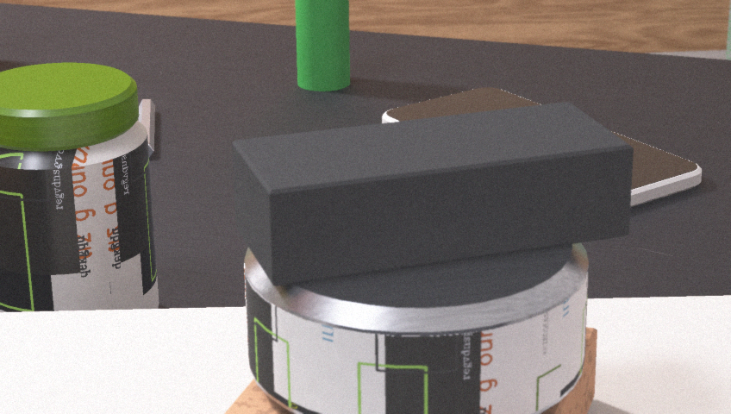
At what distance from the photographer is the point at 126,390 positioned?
17.43 inches

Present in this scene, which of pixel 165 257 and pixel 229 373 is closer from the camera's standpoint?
pixel 229 373

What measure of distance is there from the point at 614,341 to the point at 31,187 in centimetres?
21.0

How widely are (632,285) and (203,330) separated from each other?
0.217m

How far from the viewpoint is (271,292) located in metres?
0.374

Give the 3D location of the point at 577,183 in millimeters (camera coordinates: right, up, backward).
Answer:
(51, 6, -384)

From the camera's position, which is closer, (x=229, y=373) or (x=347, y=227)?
(x=347, y=227)

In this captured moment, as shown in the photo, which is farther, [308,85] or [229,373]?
[308,85]

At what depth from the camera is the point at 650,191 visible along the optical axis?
2.321 feet

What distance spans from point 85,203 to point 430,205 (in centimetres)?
21.3

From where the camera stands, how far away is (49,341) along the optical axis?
47.1 centimetres

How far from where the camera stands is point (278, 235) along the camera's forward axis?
1.196 feet

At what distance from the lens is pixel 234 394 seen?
44.0 centimetres

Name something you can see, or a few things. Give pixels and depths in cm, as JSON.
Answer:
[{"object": "can", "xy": [423, 335], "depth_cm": 35.6}, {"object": "jar", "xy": [74, 191], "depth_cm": 55.1}]

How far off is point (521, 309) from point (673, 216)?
1.135 feet

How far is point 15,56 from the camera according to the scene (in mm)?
934

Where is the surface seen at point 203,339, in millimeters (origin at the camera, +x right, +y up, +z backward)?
(-48, -39, -471)

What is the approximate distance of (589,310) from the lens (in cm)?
48.6
